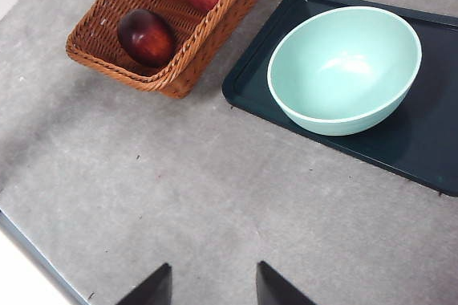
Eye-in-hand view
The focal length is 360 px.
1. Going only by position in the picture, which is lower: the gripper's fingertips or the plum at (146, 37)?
The gripper's fingertips.
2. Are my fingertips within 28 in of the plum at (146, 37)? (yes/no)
Yes.
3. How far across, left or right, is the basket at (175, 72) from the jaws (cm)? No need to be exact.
4 cm to the left.
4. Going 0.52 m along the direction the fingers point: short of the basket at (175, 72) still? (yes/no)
No.
